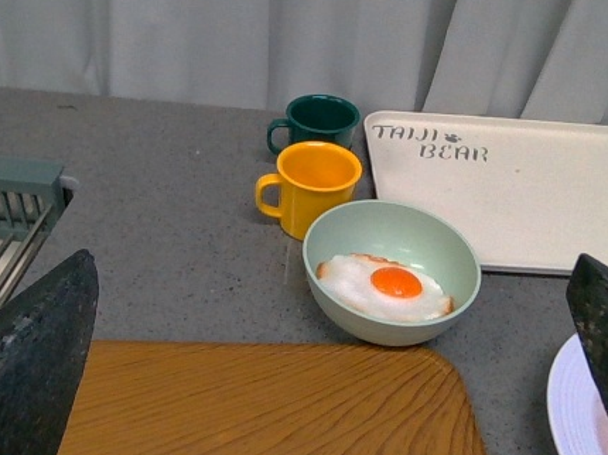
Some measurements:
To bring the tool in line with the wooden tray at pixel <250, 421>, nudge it left.
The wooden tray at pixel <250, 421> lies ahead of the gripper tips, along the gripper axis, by 15 centimetres.
